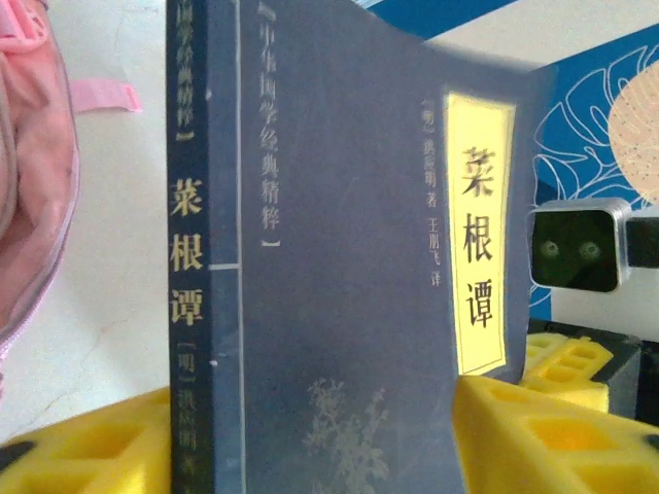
[request] In 'the dark blue book at (x=351, y=172) is ___ the camera than the moulded pink plastic buckle at (x=24, y=31)', which phrase, closer to or farther from, would make the sentence wrong?
[reply] farther from
[request] Which side of centre would the bag at (x=39, y=103) appear on in a copy of this photo wrongly mirrored left-to-right once, left or right?
[reply] right
[request] Would moving the dark blue book at (x=351, y=172) a bit to the left, as the camera sees it, bring it sideways closer to the moulded pink plastic buckle at (x=24, y=31)?
[reply] yes
[request] After applying np.flipud to the image, which would appear higher, the moulded pink plastic buckle at (x=24, y=31) or the dark blue book at (x=351, y=172)?
[reply] the dark blue book
[request] Suppose someone pokes the moulded pink plastic buckle at (x=24, y=31) so it slides left in the picture; does it go away from the centre or toward the centre of the frame?
[reply] away from the centre
[request] Which statement about distance from the camera is false: the dark blue book at (x=351, y=172) is nearer or the moulded pink plastic buckle at (x=24, y=31) is nearer?
[reply] the moulded pink plastic buckle is nearer
